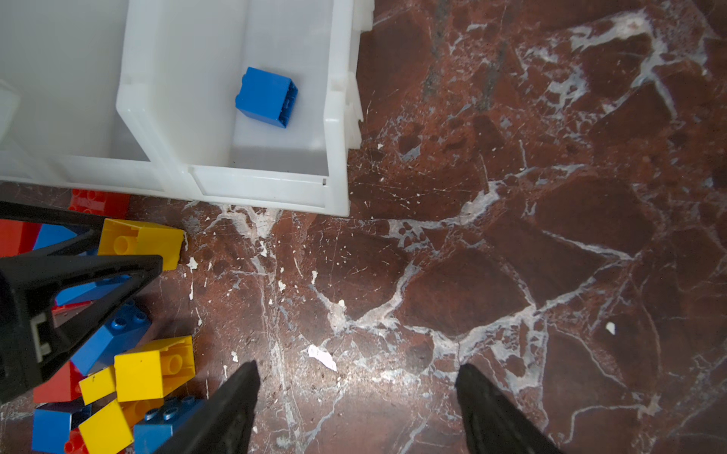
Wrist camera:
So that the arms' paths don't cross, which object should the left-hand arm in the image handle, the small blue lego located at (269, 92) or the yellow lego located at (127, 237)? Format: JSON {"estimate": "the yellow lego"}
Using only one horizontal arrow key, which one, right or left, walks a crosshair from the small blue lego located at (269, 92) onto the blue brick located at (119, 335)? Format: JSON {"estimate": "left"}
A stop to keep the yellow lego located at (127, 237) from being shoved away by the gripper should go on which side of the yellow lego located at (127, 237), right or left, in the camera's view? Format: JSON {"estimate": "left"}
